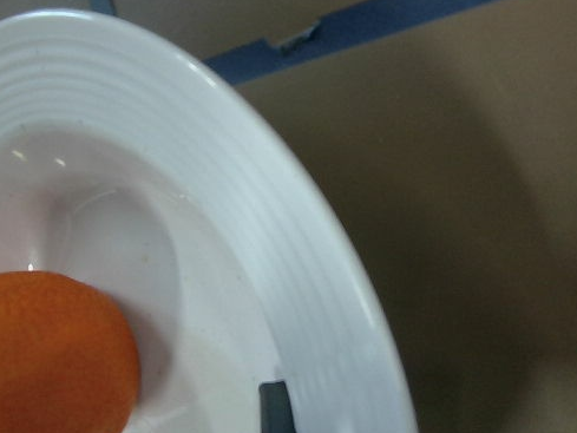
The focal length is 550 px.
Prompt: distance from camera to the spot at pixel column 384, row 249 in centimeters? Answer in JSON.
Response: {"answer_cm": 15.1}

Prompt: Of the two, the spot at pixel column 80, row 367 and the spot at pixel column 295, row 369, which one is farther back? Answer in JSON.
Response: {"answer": "spot at pixel column 80, row 367"}

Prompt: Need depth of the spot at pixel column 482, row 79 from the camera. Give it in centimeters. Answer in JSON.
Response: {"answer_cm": 13.4}

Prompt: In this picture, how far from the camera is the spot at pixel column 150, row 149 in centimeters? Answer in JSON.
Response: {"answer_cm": 13.0}

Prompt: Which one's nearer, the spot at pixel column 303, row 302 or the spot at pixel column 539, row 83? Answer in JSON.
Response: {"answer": "spot at pixel column 303, row 302"}

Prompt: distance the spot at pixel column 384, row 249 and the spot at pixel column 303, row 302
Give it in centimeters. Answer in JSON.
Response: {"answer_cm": 4.8}

